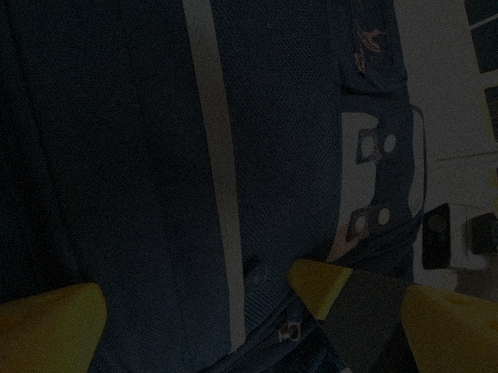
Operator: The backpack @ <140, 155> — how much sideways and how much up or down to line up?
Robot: left: 38 mm, then up: 36 mm
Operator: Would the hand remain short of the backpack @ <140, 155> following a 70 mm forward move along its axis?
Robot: no
